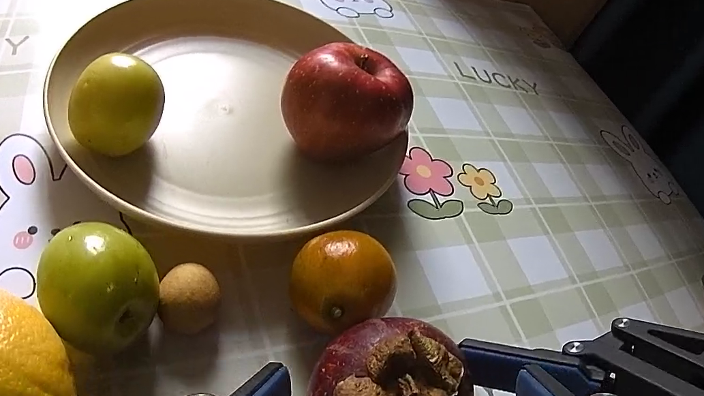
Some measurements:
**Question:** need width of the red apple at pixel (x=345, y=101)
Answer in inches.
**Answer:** 2.5 inches

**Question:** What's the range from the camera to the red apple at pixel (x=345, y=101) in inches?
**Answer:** 8.9 inches

